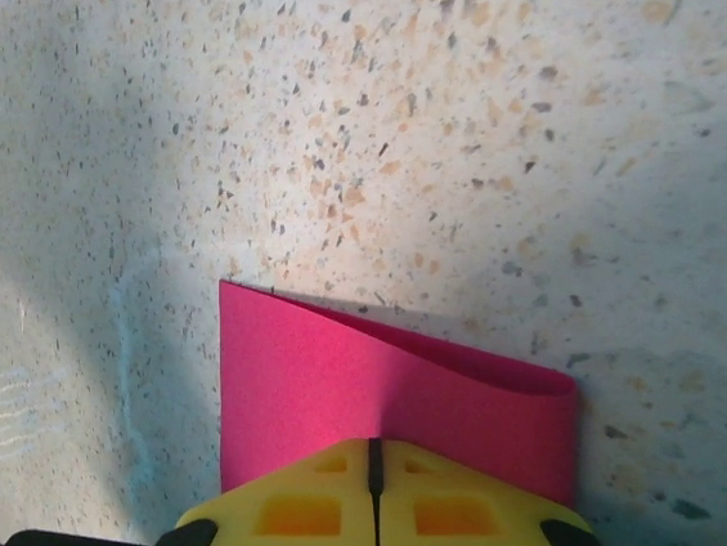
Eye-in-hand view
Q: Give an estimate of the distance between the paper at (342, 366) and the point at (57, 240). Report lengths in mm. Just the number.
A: 177
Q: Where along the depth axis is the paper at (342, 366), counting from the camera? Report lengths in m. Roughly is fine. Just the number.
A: 0.10
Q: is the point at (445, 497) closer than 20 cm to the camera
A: yep
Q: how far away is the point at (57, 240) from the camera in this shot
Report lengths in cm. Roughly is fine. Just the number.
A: 22
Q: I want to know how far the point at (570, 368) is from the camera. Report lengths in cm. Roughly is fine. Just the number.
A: 7
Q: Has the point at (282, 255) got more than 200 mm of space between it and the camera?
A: nope
